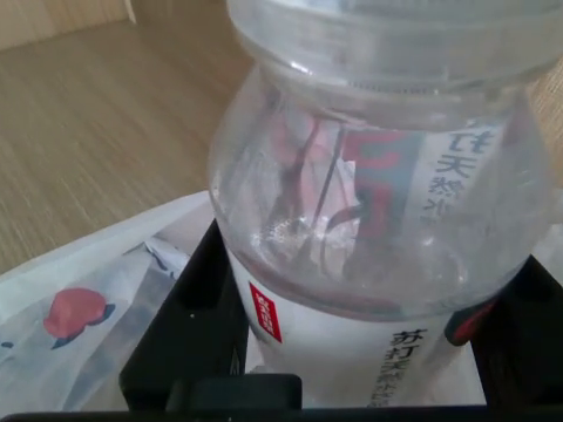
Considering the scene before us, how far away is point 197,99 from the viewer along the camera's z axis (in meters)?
0.351

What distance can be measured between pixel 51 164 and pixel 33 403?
0.196 m

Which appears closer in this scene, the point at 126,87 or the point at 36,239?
the point at 36,239

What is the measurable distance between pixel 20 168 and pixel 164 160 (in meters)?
0.102

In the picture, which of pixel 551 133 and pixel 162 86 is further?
pixel 162 86

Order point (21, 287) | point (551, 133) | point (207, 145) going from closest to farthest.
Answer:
1. point (21, 287)
2. point (551, 133)
3. point (207, 145)

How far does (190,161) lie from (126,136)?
2.44 inches

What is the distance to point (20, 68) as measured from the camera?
37.9 cm

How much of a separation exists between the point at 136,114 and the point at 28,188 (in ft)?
0.330

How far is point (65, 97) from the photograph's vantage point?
0.351m

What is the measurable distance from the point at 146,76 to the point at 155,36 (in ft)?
0.246

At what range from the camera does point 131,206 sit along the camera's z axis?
0.896ft

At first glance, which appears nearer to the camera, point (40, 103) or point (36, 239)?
point (36, 239)

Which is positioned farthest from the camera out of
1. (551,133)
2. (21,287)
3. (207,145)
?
(207,145)

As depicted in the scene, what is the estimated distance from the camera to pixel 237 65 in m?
0.388

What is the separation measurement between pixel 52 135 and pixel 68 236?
10.8cm

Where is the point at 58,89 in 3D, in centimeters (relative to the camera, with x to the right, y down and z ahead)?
(-19.8, -10.8, 35.8)

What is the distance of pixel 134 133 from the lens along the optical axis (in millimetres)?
322

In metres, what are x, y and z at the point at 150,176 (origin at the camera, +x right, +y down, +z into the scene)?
(-0.095, -0.025, 0.292)

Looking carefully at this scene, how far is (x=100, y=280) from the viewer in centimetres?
16.3

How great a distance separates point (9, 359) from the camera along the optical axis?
0.150 meters

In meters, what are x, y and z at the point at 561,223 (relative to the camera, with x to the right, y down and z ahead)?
(0.210, 0.009, 0.268)

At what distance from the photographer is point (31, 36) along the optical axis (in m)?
0.407
